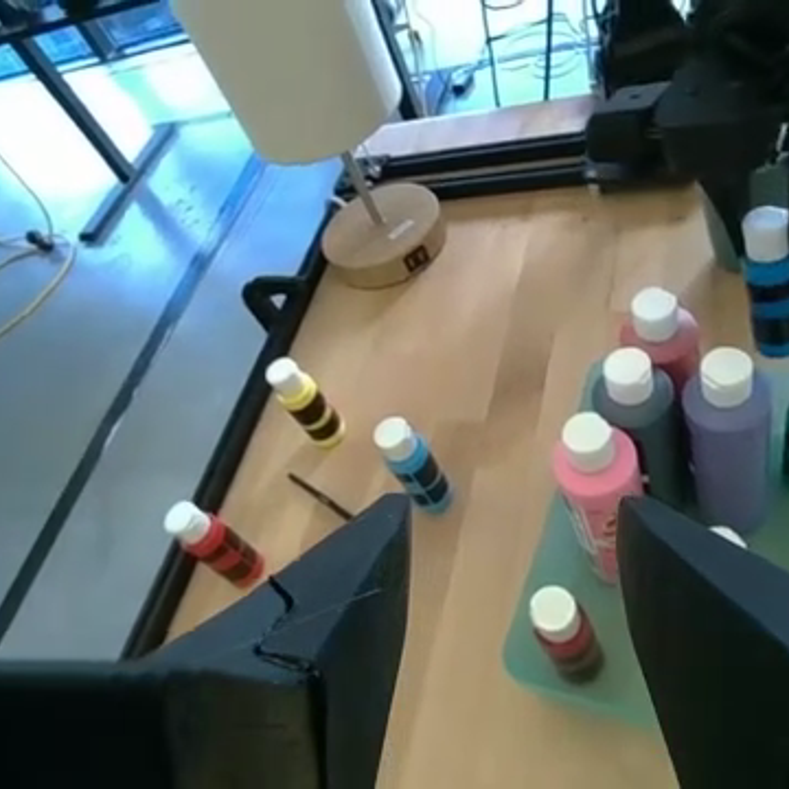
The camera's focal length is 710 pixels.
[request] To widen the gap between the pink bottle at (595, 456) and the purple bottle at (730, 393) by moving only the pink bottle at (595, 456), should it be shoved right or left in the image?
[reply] left
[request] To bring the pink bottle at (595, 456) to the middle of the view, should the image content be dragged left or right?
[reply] left
